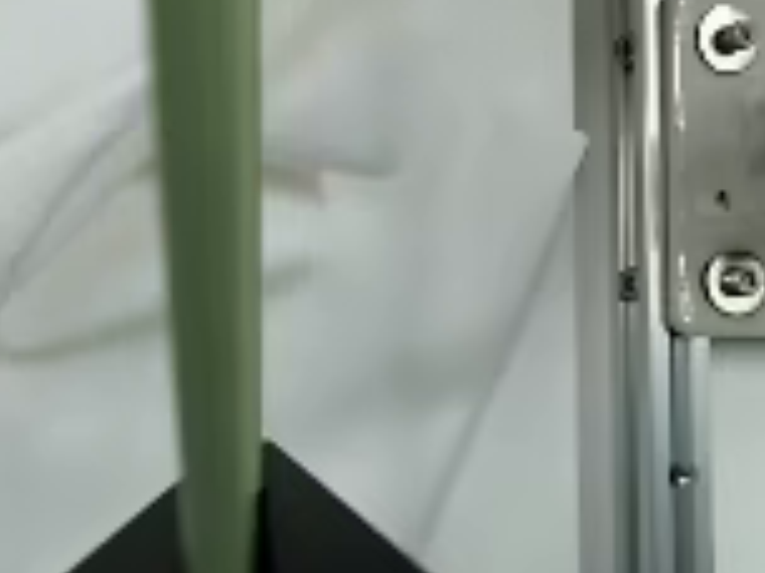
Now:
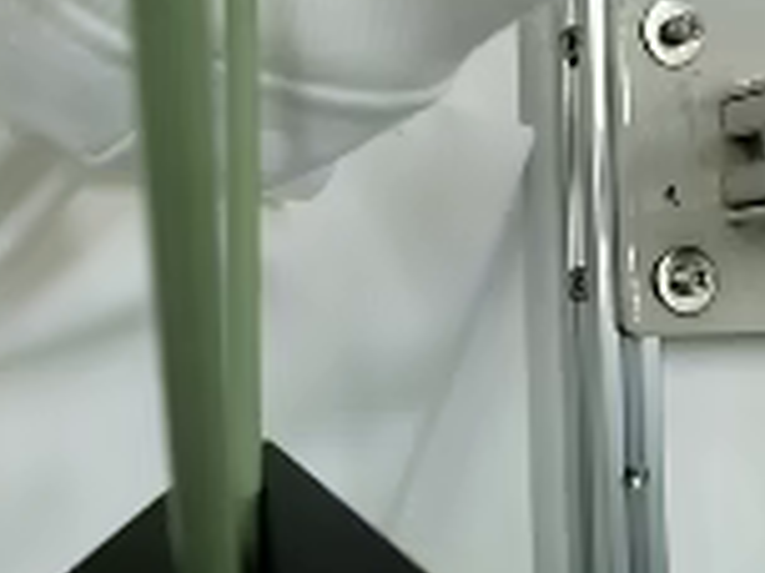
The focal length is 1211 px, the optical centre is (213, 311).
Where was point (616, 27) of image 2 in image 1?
[670, 36]
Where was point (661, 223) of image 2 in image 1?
[712, 227]
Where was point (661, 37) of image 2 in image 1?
[716, 46]
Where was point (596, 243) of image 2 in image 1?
[646, 247]
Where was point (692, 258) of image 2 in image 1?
[742, 261]
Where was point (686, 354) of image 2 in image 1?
[738, 354]
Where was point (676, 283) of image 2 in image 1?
[726, 285]
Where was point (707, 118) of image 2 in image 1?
[761, 123]
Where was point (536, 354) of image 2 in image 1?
[585, 353]
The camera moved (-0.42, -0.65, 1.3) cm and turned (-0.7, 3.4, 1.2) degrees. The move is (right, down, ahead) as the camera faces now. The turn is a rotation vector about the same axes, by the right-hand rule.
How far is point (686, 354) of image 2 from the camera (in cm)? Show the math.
Same point in image 1: (738, 354)
Lens distortion: small
Corrected for the turn = (738, 354) rotated by (0.7, -3.4, -1.2) degrees = (655, 328)
Parallax in x = 655 - 686 = -31 px
Pixels from centre = 655 - 213 = 442 px
Depth = (focal length * move right - pixels from centre * move ahead) / parallax = (1211 * (-0.42) - 442 * 1.3) / (-31) = (-508.62 - 574.6) / (-31) = -1083.22 / (-31) = 34.9 cm
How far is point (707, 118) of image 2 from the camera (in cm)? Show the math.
Same point in image 1: (761, 123)
Lens distortion: small
Corrected for the turn = (761, 123) rotated by (0.7, -3.4, -1.2) degrees = (674, 102)
Parallax in x = 674 - 707 = -33 px
Pixels from centre = 674 - 213 = 461 px
Depth = (focal length * move right - pixels from centre * move ahead) / parallax = (1211 * (-0.42) - 461 * 1.3) / (-33) = (-508.62 - 599.3) / (-33) = -1107.92 / (-33) = 33.6 cm
